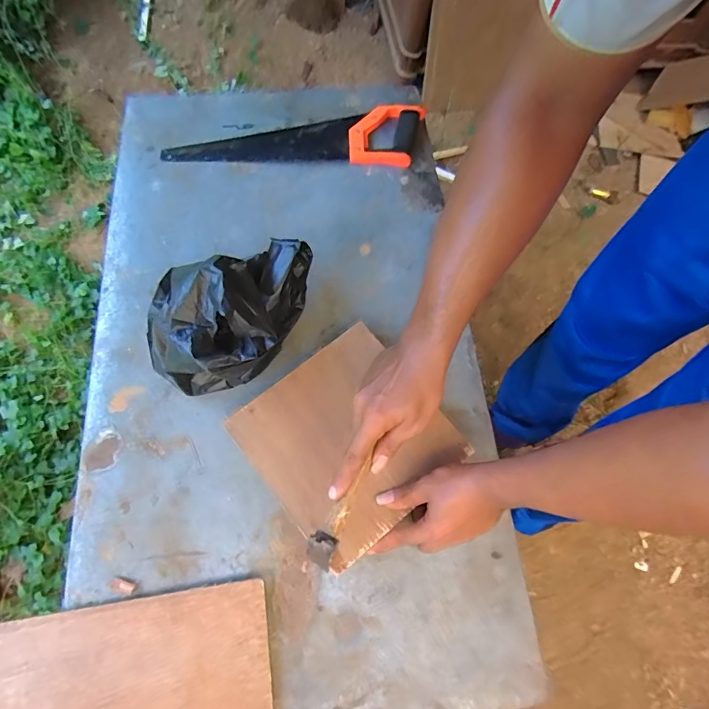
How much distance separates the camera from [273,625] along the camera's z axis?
48.6 centimetres

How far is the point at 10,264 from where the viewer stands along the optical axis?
1.232 m

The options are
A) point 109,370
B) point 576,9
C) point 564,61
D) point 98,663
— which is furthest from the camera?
point 109,370

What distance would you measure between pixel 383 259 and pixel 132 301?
36.9 centimetres

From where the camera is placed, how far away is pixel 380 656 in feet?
1.586

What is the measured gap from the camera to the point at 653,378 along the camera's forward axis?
1.153 meters

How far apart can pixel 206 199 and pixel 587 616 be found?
3.932ft

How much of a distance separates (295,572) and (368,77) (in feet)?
5.484

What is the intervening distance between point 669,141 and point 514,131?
1.609 m

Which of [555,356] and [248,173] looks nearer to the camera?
[248,173]

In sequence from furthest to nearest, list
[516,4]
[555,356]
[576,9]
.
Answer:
1. [516,4]
2. [555,356]
3. [576,9]

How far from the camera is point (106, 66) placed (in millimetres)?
1550

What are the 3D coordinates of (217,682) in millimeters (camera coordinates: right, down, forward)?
(-144, 345, 455)

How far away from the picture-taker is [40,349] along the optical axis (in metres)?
1.115

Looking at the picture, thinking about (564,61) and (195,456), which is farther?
(195,456)

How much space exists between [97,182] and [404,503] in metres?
1.419

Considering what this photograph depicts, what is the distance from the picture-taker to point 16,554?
94.2 centimetres

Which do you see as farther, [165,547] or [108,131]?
[108,131]

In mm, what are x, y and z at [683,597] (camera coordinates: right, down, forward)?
(790, 584, 1040)

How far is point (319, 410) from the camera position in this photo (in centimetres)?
53.4

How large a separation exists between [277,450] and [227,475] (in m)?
0.080

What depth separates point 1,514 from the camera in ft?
3.086

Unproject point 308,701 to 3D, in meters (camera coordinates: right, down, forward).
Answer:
(-0.049, 0.369, 0.461)
